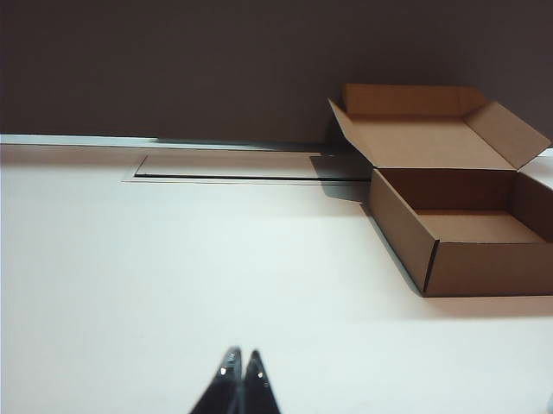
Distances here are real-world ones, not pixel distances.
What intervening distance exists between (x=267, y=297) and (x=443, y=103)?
506mm

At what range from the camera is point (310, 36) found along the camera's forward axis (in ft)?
2.13

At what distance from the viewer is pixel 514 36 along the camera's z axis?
2.191 ft

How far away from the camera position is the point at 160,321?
33.4 centimetres

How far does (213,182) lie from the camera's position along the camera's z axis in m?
0.60

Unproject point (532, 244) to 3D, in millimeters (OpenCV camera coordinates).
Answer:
(225, 33, 357)

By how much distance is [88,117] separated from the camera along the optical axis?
69.4cm

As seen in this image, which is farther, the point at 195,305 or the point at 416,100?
the point at 416,100

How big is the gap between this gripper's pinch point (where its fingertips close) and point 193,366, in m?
0.22

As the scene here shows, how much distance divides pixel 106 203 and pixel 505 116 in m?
0.60

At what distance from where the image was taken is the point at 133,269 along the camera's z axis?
0.40 m

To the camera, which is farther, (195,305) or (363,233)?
(363,233)

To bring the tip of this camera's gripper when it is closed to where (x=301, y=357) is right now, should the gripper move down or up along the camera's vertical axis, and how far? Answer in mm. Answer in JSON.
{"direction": "down", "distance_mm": 79}

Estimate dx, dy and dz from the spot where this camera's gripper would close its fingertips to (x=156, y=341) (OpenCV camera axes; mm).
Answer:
(-92, 69, 219)

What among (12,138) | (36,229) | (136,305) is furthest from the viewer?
(12,138)

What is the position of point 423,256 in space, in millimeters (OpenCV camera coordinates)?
(132, 46, 371)

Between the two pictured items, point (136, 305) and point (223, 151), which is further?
point (223, 151)

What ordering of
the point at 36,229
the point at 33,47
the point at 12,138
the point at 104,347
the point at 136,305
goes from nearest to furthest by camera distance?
the point at 104,347 < the point at 136,305 < the point at 36,229 < the point at 33,47 < the point at 12,138

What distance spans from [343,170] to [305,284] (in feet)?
1.07

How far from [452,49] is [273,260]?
50.8 cm

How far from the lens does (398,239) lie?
434 mm

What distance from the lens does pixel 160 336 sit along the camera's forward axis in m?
0.32

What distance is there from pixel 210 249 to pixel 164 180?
8.34 inches

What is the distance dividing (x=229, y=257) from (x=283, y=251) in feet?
0.20

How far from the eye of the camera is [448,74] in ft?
2.27

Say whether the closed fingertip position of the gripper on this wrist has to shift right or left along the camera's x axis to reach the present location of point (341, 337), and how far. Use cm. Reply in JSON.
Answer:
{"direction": "right", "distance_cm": 5.7}

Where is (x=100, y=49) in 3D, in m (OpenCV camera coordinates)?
(-0.298, -0.258, 0.641)
